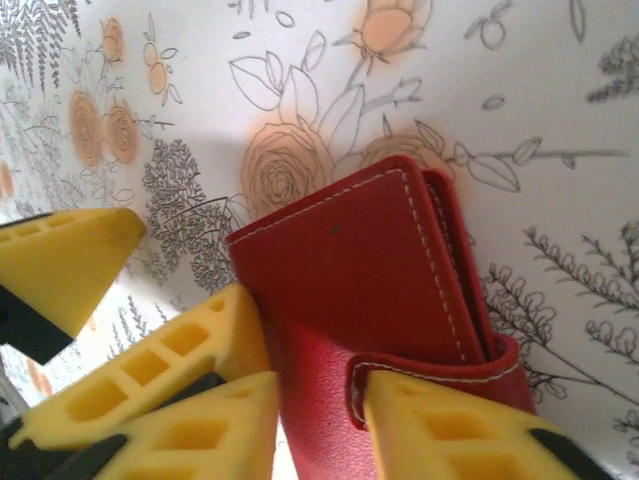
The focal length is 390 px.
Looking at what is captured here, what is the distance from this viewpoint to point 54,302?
164 mm

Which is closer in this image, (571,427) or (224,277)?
(571,427)

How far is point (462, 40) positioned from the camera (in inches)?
3.24

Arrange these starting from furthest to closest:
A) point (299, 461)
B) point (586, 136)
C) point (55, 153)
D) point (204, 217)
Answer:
point (55, 153) > point (204, 217) > point (299, 461) > point (586, 136)

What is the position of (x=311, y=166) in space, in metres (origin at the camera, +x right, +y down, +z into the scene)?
(-0.003, -0.022, 0.115)

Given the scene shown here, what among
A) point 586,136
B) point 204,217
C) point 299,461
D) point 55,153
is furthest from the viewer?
point 55,153

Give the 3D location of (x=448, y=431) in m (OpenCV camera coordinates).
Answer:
(0.024, 0.036, 0.072)

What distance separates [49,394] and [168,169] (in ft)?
1.159

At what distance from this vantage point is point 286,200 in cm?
12.5

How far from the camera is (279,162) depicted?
12.3cm

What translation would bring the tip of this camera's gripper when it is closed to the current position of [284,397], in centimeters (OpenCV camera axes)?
(-1.3, 1.4, 2.9)

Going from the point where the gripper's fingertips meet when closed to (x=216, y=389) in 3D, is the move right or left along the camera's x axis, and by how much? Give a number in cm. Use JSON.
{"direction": "left", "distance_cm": 2.3}

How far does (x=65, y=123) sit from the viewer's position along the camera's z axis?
0.222m

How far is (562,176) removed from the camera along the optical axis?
7.6 centimetres

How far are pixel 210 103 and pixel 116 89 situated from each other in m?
0.070

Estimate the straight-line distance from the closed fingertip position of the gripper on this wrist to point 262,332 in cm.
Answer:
3.5

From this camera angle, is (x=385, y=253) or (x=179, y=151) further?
(x=179, y=151)

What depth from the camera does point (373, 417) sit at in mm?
92

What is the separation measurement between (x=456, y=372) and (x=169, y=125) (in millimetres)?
139

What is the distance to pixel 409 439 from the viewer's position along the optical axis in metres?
0.062

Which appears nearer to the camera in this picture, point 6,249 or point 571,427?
point 571,427

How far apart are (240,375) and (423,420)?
0.046m

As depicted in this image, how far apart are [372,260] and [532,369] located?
44 mm

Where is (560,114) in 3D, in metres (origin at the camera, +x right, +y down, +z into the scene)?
(0.046, -0.024, 0.074)

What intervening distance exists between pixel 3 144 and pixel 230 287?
306mm

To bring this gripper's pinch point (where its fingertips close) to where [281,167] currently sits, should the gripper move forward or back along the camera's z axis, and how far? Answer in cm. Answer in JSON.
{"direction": "forward", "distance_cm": 3.0}

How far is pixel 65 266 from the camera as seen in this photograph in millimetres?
163
